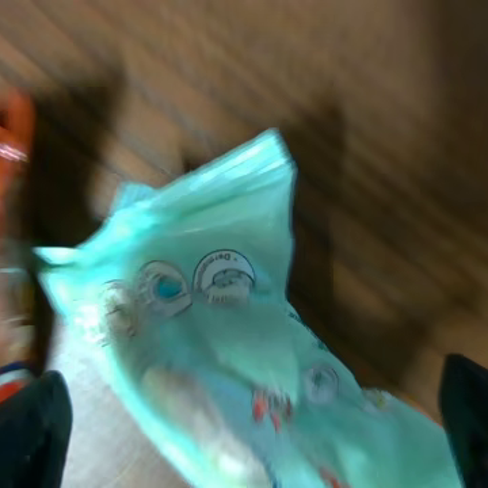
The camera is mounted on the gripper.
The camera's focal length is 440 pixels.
Lining up the fingers on the teal packet seen at (218,338) means moving them 6 millimetres left and 0 millimetres up.
The z-distance from the camera to the teal packet seen at (218,338) is 115 millimetres.
